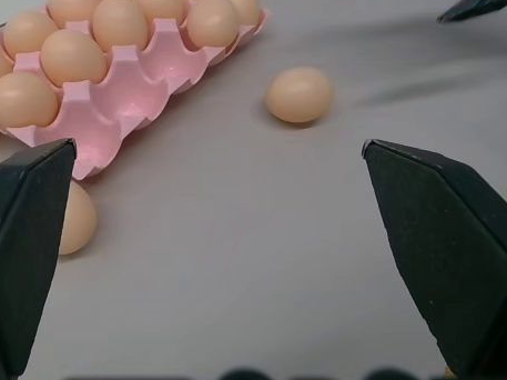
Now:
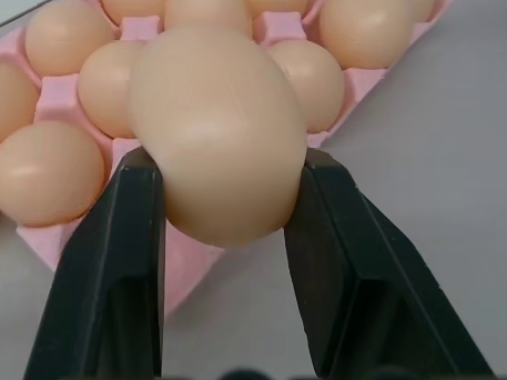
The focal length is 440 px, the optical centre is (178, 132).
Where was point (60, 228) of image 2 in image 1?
[33, 126]
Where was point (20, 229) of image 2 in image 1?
[9, 128]
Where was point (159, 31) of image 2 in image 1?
[89, 28]
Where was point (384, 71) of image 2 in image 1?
[223, 50]
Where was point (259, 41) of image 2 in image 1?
[151, 34]
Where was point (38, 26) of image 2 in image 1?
[12, 24]
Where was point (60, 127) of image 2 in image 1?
[31, 75]
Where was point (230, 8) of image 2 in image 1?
[131, 15]
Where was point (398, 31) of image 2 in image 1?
[231, 26]
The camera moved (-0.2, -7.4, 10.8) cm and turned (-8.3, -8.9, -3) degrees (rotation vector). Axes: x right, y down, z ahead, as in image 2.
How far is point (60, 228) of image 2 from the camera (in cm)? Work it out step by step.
Same point in image 1: (33, 126)
Lens distortion: small
Without the rotation = (33, 126) rotated by (8.3, 8.9, 3) degrees = (106, 57)
Shift in y = 57 − 228 = -171 px
Pixels from centre = 57 − 132 = -75 px
Depth = (focal length × move down − pixels from centre × move ahead) / shift = (440 × (-7.4) − (-75) × 10.8) / (-171) = (-3256 − (-810)) / (-171) = -2446 / (-171) = 14.3 cm
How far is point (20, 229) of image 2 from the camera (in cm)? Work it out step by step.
Same point in image 1: (9, 128)
Lens distortion: small
Without the rotation = (9, 128) rotated by (8.3, 8.9, 3) degrees = (84, 58)
Shift in y = 58 − 229 = -171 px
Pixels from centre = 58 − 132 = -74 px
Depth = (focal length × move down − pixels from centre × move ahead) / shift = (440 × (-7.4) − (-74) × 10.8) / (-171) = (-3256 − (-799.2)) / (-171) = -2456.8 / (-171) = 14.4 cm
